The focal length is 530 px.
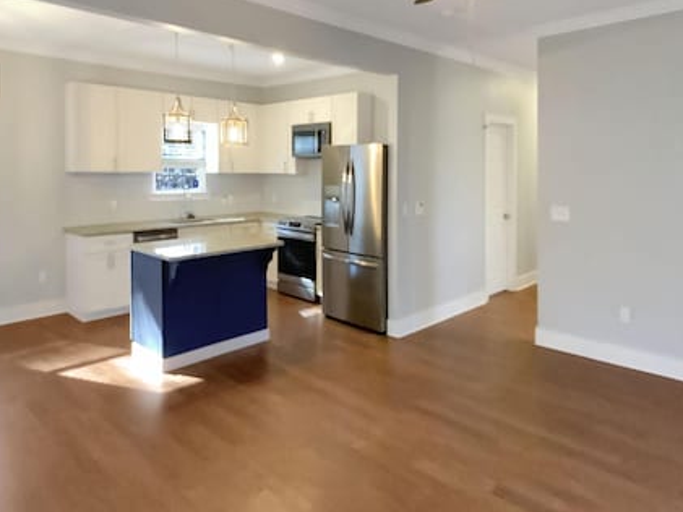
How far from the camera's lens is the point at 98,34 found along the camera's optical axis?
4.60 meters

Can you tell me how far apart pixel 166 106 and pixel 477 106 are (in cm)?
357

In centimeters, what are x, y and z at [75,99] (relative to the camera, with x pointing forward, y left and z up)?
(512, 279, 164)

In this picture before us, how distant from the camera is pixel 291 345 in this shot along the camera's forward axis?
4.75 m

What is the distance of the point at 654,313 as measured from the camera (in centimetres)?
449

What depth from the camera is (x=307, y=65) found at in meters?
6.13

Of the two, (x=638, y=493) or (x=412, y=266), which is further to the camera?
(x=412, y=266)

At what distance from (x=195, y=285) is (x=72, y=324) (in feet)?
5.96

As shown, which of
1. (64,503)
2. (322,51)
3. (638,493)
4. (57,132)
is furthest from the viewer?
(57,132)

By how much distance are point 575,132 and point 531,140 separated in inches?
107

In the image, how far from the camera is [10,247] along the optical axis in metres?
4.92

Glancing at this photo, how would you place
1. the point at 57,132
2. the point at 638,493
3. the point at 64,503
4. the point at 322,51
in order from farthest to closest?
the point at 57,132, the point at 322,51, the point at 638,493, the point at 64,503

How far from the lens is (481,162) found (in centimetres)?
630

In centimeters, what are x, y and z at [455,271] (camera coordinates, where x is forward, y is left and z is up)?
(602, -122, -16)

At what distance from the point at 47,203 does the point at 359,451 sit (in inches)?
164

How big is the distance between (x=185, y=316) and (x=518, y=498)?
2.59m

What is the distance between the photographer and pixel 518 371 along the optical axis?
4.44 metres

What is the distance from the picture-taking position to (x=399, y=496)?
269 cm

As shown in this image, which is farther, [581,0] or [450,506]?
[581,0]

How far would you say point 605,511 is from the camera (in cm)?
270

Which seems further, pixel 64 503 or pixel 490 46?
pixel 490 46

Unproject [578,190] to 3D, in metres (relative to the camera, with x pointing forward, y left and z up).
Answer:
(4.76, -1.99, 0.57)

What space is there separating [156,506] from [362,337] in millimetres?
2878
